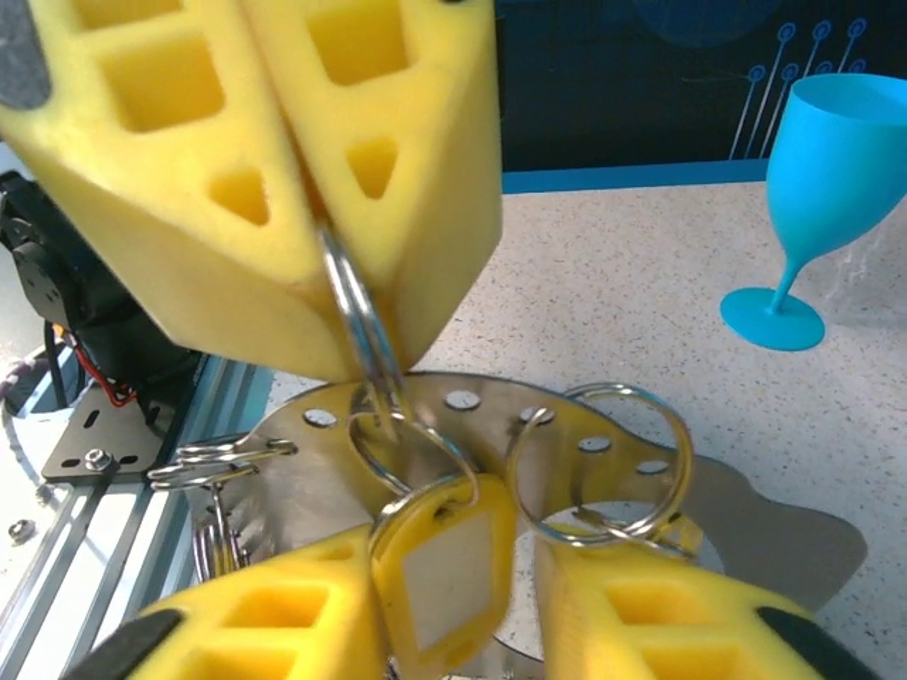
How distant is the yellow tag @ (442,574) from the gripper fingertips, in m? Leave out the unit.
0.012

